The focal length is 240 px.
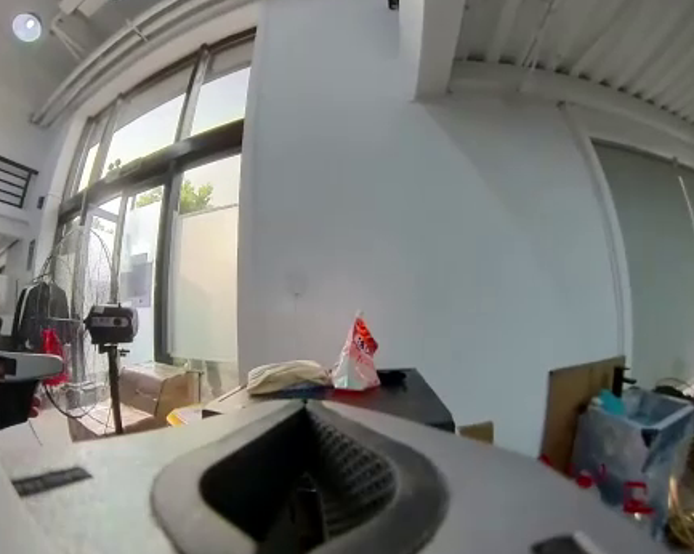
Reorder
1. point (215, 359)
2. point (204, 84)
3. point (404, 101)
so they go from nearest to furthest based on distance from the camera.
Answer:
point (404, 101) → point (215, 359) → point (204, 84)

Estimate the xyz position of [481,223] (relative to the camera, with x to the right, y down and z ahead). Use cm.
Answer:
(71.9, -28.5, 121.9)

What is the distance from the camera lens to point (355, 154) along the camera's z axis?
4.386 feet

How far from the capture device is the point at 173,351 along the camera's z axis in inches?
64.86

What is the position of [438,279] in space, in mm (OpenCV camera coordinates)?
(463, 11, 1207)

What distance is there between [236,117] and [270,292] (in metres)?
1.778

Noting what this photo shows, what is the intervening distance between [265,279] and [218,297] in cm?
63.4

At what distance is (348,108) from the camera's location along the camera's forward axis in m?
1.383

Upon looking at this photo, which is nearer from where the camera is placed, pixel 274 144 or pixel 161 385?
pixel 161 385

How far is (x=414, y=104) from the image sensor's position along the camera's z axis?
52.83 inches

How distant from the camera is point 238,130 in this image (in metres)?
1.737

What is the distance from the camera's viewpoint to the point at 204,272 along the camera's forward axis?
1.698 meters

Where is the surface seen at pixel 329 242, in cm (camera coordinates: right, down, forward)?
(-9.3, -18.6, 128.7)

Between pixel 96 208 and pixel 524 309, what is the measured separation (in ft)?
13.810

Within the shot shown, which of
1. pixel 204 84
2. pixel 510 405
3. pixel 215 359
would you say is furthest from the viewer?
pixel 204 84

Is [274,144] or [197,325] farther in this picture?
[197,325]

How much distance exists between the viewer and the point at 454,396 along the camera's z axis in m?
1.127

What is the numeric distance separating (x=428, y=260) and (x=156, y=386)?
173.6cm

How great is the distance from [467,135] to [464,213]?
1.687 feet

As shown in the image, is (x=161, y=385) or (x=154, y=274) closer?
(x=161, y=385)

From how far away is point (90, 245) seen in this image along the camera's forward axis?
194.6cm

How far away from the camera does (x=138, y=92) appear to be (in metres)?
2.212

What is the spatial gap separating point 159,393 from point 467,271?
1.865 metres
